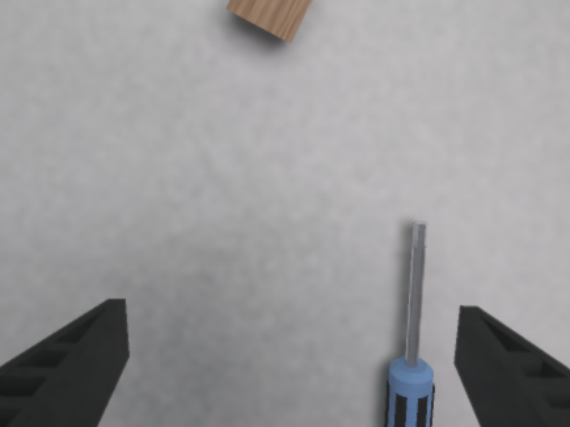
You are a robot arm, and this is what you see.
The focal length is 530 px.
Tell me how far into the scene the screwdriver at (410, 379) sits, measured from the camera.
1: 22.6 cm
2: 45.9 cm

1

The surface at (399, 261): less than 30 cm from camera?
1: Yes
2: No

1

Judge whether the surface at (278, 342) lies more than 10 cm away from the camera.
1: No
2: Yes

2

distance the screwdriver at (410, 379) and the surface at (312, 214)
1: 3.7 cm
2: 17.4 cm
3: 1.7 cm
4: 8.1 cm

4

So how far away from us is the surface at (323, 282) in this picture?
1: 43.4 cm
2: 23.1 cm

2

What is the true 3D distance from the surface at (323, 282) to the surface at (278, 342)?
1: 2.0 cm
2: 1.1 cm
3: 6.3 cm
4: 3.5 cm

4

